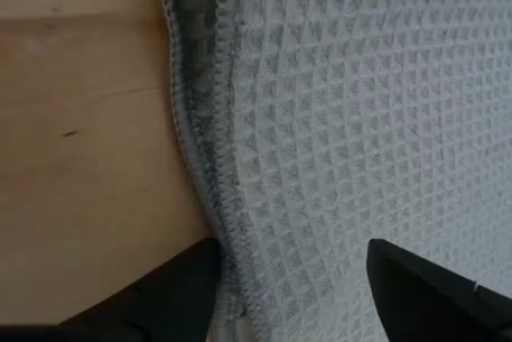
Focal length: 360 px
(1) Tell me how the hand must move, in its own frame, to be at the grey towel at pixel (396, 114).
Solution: right by 3.6 centimetres; up by 3.9 centimetres; forward by 3.0 centimetres
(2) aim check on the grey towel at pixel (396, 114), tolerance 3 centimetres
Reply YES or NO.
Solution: NO
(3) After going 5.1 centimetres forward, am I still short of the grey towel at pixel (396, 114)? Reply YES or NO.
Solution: NO
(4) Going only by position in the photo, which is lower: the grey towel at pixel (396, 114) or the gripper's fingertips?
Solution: the gripper's fingertips
